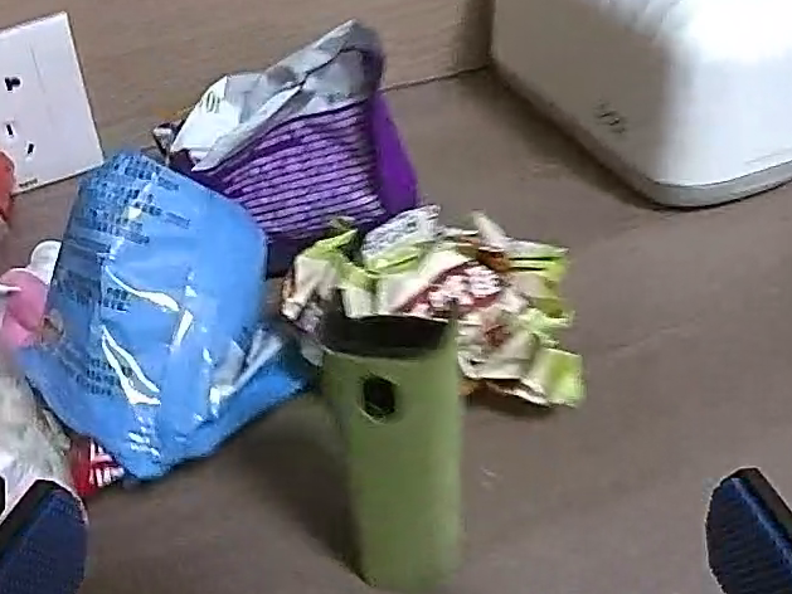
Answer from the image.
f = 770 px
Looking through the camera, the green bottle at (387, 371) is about 139 millimetres away.
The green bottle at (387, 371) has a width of 24 millimetres.
